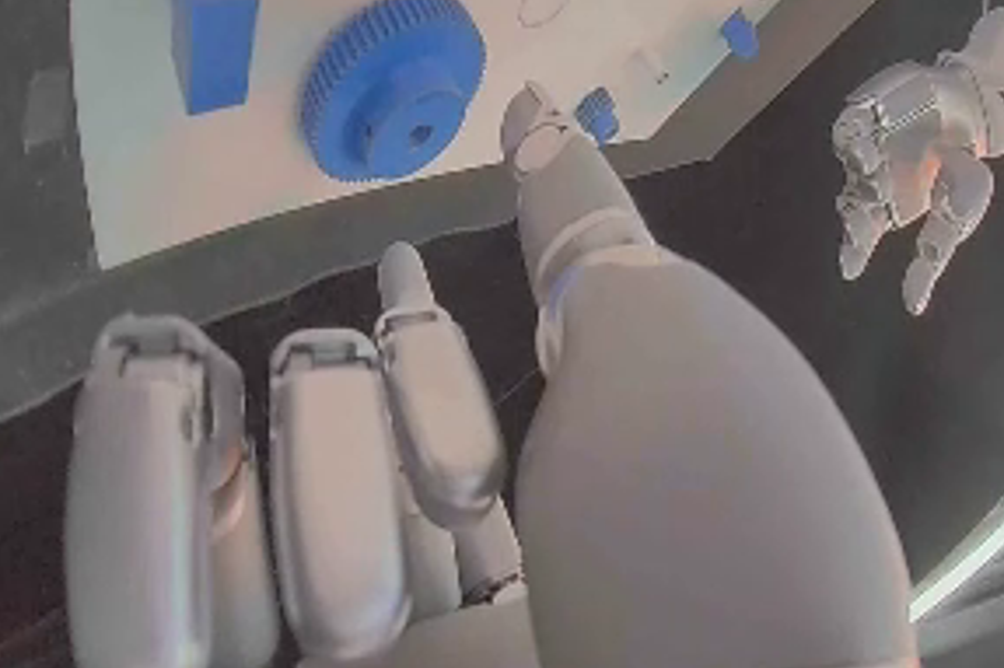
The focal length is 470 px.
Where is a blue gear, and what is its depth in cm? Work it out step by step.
Pixel: (393, 75)
Opposite edges: (317, 163), (468, 12)
Span in pixels = √((468 − 317)² + (163 − 12)²) = 214 px
Physical span ≈ 5.8 cm
Distance from the camera = focal length × physical span ÷ span in pixels = 470 × 5.8 ÷ 214 = 12.7 cm
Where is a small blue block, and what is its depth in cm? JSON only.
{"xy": [208, 5], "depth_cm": 5.7}
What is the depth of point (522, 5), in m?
0.156
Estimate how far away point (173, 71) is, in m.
0.085
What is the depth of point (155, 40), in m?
0.076
